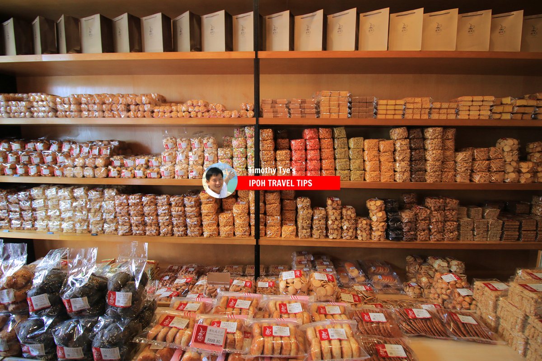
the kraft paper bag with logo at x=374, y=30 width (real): 0.17 metres
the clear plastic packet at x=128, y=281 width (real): 0.16 metres
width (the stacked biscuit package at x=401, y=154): 0.10 metres
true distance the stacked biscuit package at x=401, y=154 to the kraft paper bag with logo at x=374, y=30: 0.74 metres
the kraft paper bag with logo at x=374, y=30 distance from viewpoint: 1.65 metres
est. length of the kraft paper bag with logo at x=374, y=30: 0.24 metres
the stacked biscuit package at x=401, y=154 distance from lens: 1.74 metres
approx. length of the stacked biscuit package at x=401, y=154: 0.33 metres
